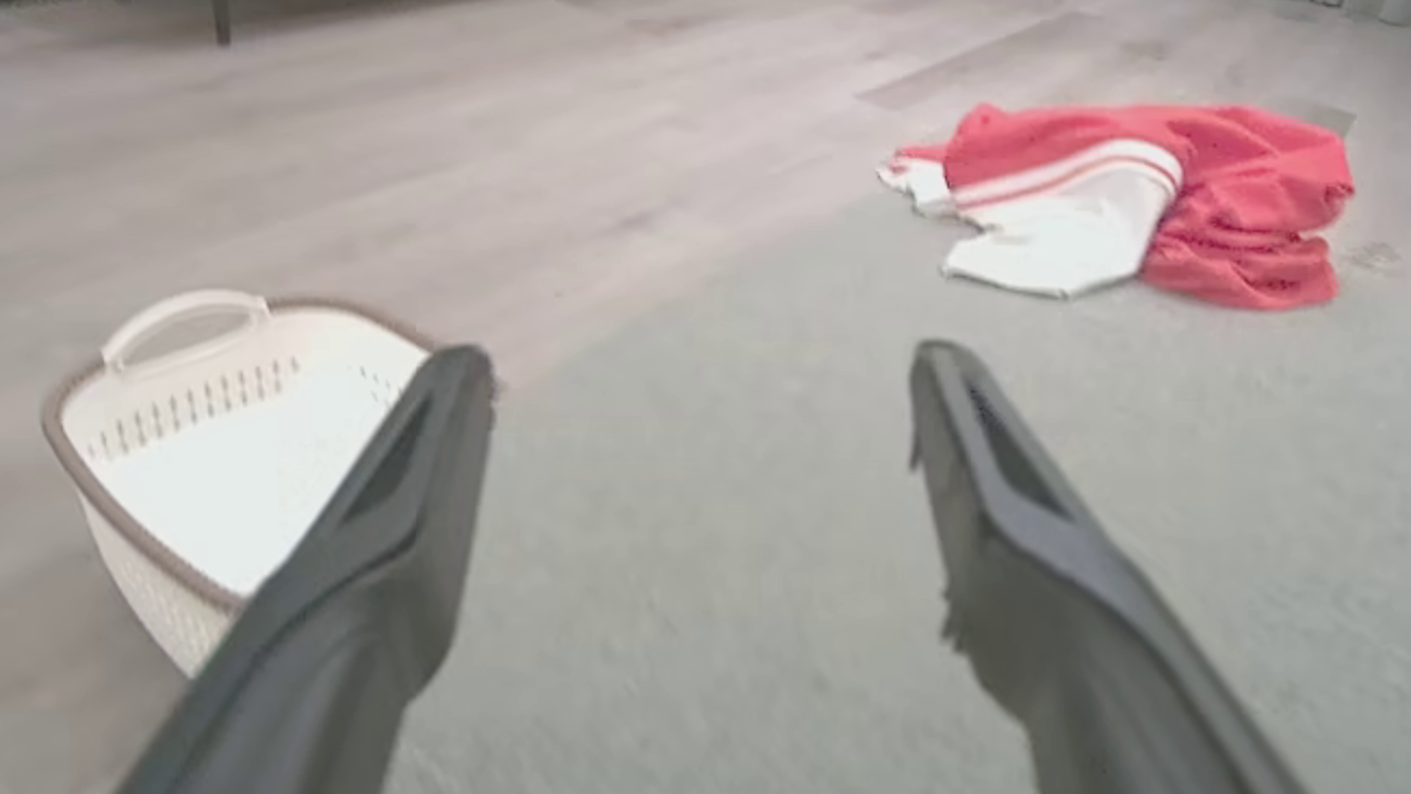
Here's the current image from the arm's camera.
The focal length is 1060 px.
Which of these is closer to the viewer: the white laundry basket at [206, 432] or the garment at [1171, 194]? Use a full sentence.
Between the white laundry basket at [206, 432] and the garment at [1171, 194], the one that comes first in depth is the garment.

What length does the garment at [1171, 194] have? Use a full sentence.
Measured along its longest side, the garment at [1171, 194] is about 19.1 cm.

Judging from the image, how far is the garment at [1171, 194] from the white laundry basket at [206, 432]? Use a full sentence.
A straight line from the garment at [1171, 194] to the white laundry basket at [206, 432] would be 62.9 cm long.

